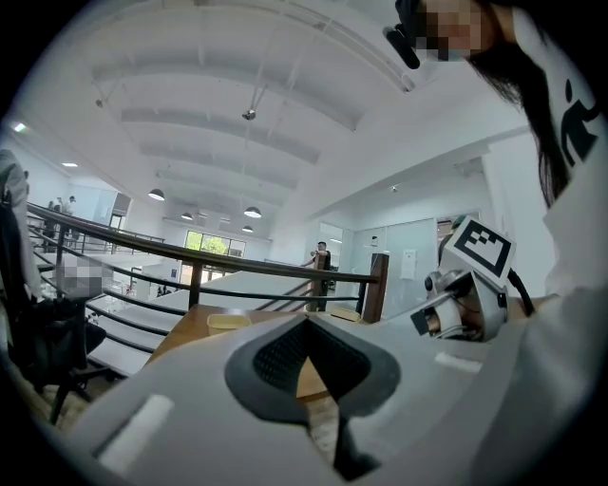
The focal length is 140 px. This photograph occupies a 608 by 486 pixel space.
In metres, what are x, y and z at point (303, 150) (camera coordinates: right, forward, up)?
(-0.040, 3.023, 2.232)

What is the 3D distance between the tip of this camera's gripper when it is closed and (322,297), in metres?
1.109

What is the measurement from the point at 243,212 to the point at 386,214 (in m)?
5.107

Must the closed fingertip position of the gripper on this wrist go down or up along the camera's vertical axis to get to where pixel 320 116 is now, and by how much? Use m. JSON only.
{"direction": "up", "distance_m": 2.219}

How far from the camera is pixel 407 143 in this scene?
114.6cm

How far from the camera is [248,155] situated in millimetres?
3165

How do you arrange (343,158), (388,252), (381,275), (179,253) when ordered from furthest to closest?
1. (388,252)
2. (343,158)
3. (381,275)
4. (179,253)

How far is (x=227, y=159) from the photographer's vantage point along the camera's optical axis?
335.7 cm

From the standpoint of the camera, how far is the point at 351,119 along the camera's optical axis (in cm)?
192.7

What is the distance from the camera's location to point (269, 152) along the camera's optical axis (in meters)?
3.063

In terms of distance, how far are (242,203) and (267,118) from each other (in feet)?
11.707

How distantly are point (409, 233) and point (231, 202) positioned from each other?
5.955 meters

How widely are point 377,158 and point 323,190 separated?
4.124 ft

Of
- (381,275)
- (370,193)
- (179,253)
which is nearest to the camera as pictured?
(179,253)

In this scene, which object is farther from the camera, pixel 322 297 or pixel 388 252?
pixel 388 252

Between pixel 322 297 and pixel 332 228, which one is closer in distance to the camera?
pixel 322 297

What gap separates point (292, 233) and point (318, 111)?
300.8cm

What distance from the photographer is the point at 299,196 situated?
12.440 feet

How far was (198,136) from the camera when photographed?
2483mm

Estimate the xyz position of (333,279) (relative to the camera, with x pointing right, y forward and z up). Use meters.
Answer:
(0.239, 1.165, -0.288)

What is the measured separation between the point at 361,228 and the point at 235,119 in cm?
405.9

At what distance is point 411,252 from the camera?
2640 millimetres

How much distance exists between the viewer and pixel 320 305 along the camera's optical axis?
2621 millimetres

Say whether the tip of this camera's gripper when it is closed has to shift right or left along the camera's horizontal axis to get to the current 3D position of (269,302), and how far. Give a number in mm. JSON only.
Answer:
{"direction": "left", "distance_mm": 584}

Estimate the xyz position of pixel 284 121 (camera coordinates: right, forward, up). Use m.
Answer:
(-0.400, 2.257, 2.407)

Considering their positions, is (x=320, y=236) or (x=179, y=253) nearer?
(x=179, y=253)

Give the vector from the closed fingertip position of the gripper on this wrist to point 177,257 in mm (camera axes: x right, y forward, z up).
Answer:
(-780, 588, -23)
